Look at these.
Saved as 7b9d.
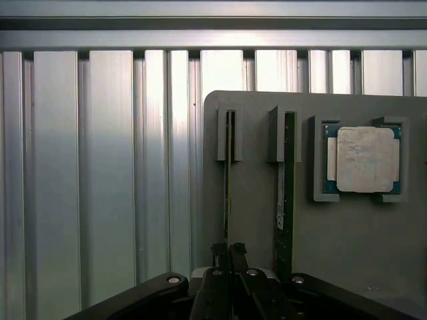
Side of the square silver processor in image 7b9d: right.
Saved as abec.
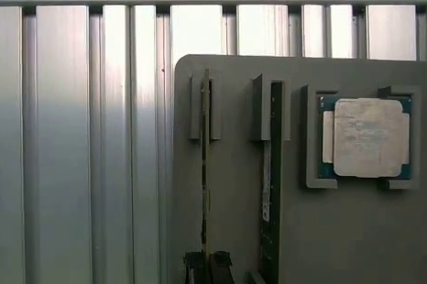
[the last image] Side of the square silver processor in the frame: right.
